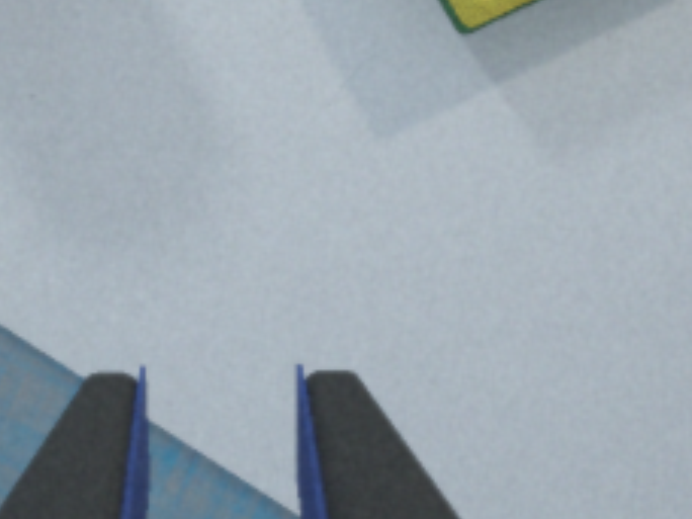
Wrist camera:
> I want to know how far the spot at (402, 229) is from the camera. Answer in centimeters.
31.9cm
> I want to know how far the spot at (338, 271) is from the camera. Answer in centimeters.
31.4cm
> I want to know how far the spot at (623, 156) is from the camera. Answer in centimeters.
33.3cm
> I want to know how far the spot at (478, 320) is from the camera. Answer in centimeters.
31.9cm
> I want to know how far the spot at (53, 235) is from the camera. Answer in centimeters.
30.3cm
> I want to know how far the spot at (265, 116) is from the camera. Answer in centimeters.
31.8cm
